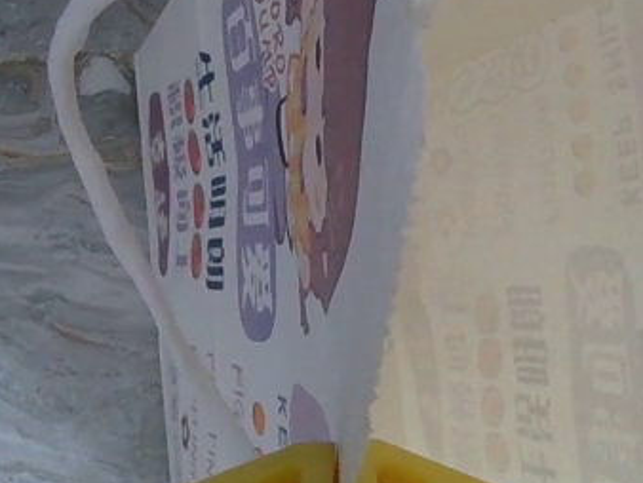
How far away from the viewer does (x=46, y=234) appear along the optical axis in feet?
1.037

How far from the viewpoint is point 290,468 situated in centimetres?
8.3

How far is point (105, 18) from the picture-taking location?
0.328 m

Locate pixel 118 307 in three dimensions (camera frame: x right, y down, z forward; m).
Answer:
(-0.088, 0.028, 0.325)

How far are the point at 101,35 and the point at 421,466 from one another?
0.292m

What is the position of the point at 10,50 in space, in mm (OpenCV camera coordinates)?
(-133, -82, 315)

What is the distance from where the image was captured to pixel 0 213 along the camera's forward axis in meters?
0.311

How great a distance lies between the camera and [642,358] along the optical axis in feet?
0.733

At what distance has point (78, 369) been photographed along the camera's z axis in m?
0.318

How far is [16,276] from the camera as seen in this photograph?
0.312 m

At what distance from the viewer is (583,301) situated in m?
0.240

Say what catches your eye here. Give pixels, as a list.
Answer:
- white printed paper bag [278, 126]
